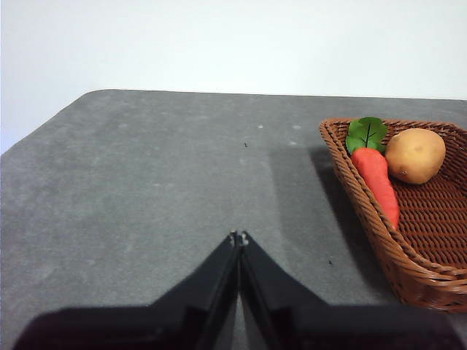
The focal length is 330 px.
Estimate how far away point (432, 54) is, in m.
0.73
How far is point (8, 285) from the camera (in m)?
0.27
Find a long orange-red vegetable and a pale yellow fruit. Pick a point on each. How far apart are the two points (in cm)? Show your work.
Long orange-red vegetable: at (370, 163), depth ~ 38.2 cm
Pale yellow fruit: at (416, 152), depth ~ 38.0 cm
Difference in the image plane ~ 5.3 cm
Depth difference = 38.2 - 38.0 = 0.2 cm
Total distance = sqrt(difference in the image plane**2 + depth difference**2) = sqrt(5.3**2 + 0.2**2) = 5.3 cm
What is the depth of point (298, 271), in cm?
29.6
